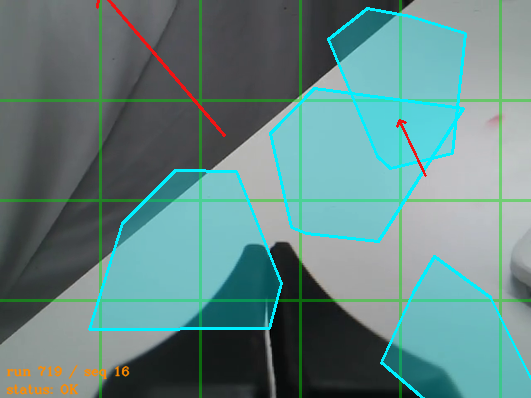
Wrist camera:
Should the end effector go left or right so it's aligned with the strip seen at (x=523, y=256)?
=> Right.
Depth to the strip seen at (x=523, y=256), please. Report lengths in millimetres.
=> Roughly 345 mm.
